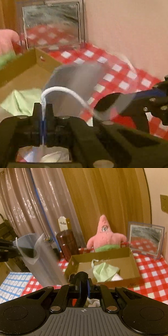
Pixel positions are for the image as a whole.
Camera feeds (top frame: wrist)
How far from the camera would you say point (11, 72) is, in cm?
55.0
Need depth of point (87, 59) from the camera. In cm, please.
66.4
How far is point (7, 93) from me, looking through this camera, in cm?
52.8
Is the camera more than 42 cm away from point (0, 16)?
yes
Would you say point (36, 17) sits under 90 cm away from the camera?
yes
